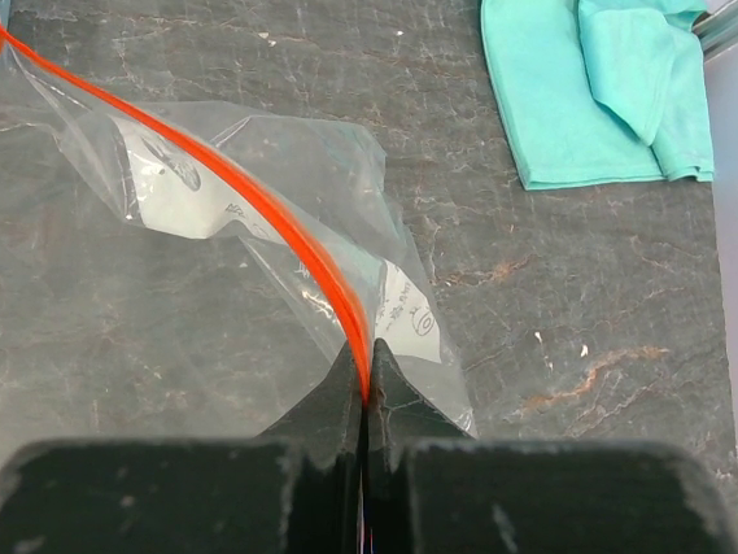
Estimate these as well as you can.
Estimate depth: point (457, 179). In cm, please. 38.5 cm.
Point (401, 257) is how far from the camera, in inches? 13.7 in.
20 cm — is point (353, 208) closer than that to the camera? No.
